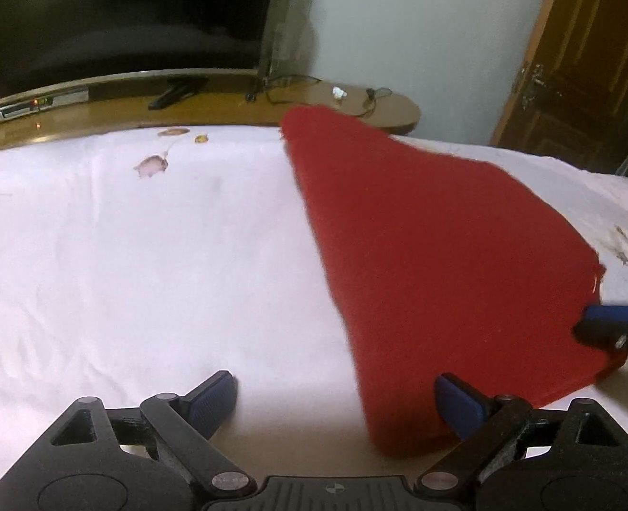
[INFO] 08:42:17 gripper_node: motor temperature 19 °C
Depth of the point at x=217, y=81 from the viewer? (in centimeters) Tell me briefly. The depth is 72.4 cm.
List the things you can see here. I can see a red cloth, a white sheet with a few printed or stained marks, black and blue gripper jaws, a dark screen, a wooden stand with cables on it, and a brown door.
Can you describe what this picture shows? A gripper is held over a white cloth-covered surface with a piece of red fabric lying on it, and a dark screen on a wooden stand and a brown door are in the background.
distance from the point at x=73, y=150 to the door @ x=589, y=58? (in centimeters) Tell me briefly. Around 155.6 cm.
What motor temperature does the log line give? The log line gives a motor temperature of 19 °C.
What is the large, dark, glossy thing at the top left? It looks like a television screen.
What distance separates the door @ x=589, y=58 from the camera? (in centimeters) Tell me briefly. 92.0 cm or so.
